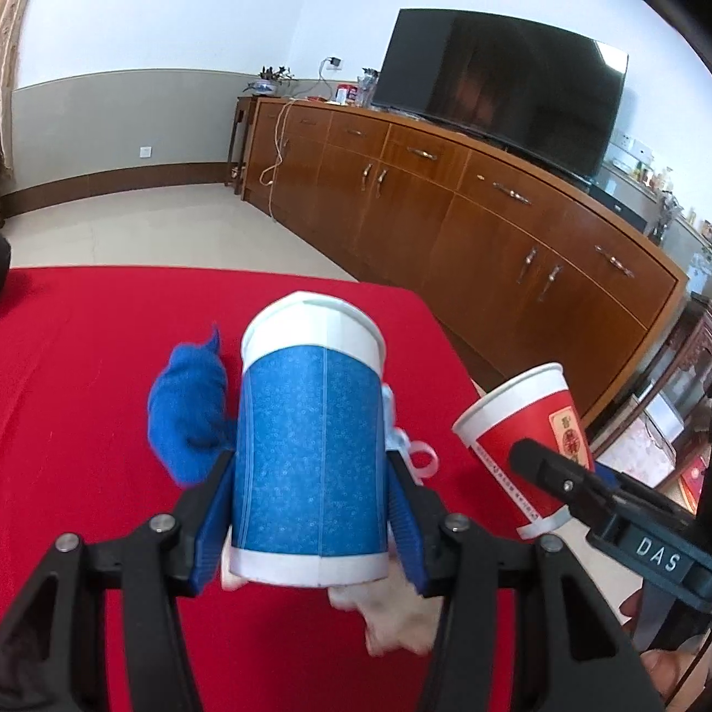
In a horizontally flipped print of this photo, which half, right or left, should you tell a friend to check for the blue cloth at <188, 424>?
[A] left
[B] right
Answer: [B] right
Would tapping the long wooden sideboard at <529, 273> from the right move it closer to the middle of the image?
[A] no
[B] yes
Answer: [B] yes
